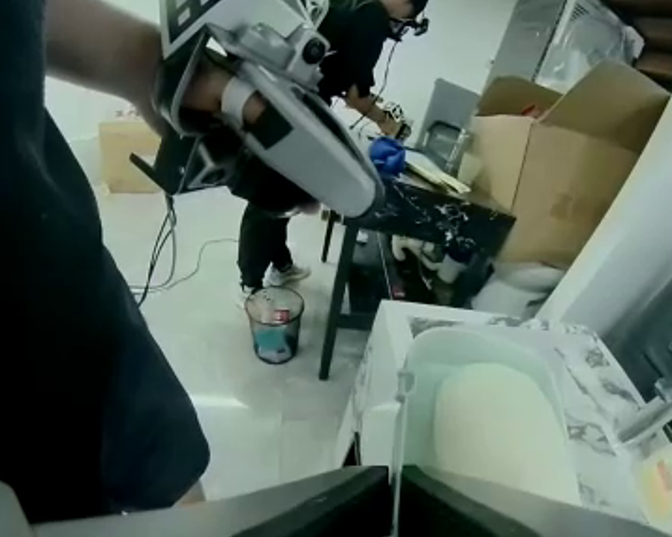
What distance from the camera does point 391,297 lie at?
1117 millimetres

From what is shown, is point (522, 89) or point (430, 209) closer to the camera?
point (430, 209)

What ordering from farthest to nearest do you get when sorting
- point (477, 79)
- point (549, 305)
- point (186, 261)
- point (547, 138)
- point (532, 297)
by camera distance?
point (477, 79) > point (186, 261) > point (532, 297) > point (549, 305) > point (547, 138)

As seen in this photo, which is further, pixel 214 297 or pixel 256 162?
pixel 214 297

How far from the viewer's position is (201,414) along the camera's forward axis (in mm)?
967

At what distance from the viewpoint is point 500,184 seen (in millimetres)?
835

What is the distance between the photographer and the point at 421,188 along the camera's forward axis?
0.73 meters

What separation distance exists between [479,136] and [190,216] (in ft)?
6.58

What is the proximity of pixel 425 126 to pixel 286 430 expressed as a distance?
2.95 m

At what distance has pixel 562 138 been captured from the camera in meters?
0.65

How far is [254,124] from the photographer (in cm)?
15.2

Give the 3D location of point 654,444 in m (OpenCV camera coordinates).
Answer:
(0.476, 0.249, 0.207)

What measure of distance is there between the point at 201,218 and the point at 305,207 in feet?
7.29

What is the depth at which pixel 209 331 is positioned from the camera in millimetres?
1307

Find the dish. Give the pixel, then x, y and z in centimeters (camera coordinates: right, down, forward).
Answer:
[496,412], at (6.7, 6.0, 9.7)

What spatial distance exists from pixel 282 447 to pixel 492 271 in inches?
45.47

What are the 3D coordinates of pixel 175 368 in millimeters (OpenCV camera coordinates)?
(-685, 387, 1110)

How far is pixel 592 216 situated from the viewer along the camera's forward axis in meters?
0.73
